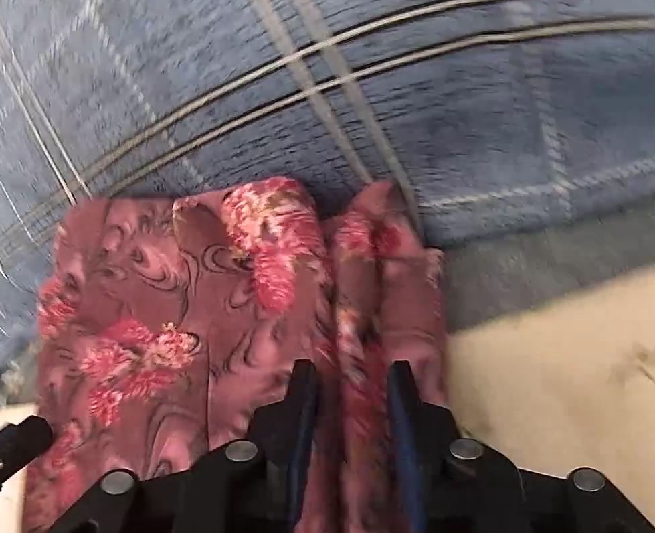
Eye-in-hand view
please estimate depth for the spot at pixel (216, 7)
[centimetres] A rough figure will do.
It's 14 centimetres away.
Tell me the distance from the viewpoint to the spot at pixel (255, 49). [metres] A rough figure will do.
It's 0.15 metres away.
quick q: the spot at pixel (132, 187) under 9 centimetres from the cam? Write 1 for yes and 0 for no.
0
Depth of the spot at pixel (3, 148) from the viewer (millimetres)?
It's roughly 198 millimetres from the lens.
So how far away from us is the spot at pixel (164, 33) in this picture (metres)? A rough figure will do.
Roughly 0.15 metres.
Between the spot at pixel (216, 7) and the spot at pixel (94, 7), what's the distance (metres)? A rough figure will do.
Looks like 0.07 metres.
